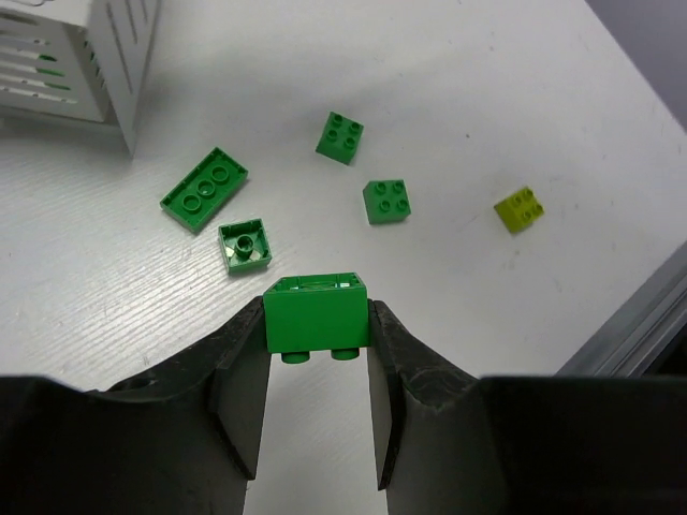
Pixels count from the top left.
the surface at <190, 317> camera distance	0.301 m
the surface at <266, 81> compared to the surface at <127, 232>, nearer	The surface at <127, 232>
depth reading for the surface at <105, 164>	0.312 m
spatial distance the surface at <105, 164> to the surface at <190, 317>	0.131 m
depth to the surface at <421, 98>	0.414 m
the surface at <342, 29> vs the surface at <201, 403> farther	The surface at <342, 29>
